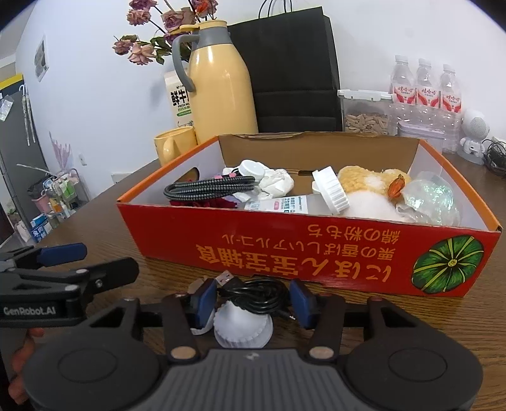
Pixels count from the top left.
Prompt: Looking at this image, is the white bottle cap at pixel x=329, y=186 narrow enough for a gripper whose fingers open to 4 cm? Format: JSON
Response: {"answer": true}

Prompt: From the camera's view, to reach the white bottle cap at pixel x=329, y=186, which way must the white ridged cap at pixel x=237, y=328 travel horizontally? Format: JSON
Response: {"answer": "right"}

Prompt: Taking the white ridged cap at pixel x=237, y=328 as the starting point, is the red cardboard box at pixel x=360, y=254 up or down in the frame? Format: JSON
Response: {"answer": "up"}

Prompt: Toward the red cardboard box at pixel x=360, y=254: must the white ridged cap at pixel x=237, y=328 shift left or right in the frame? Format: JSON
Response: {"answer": "right"}

